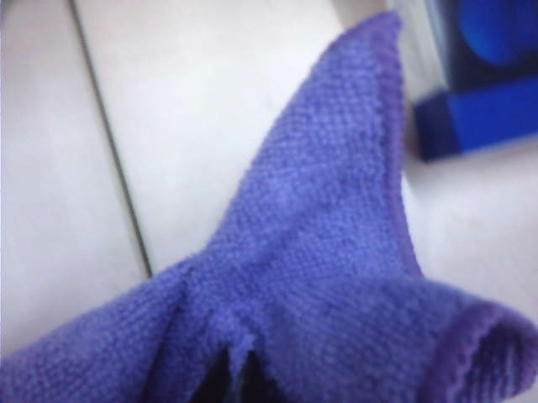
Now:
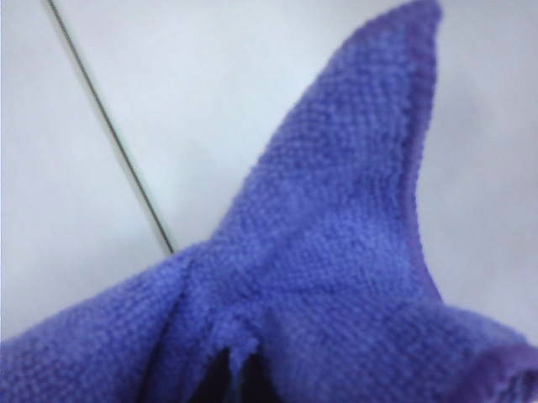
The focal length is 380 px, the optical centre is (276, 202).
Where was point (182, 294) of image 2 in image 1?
moved
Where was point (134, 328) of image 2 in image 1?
moved
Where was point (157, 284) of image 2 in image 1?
moved
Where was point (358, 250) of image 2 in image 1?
moved
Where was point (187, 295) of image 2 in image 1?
moved
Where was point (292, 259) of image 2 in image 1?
moved
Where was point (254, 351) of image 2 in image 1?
moved
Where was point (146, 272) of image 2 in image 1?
moved
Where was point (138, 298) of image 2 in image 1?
moved
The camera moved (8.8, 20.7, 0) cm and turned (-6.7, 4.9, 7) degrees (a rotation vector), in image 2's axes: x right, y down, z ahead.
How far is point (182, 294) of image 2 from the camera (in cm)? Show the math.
In image 1: it moved, so can't triangulate
Depth ≈ 9.3 cm
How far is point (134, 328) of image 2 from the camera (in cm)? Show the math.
In image 1: it moved, so can't triangulate
Depth ≈ 8.1 cm
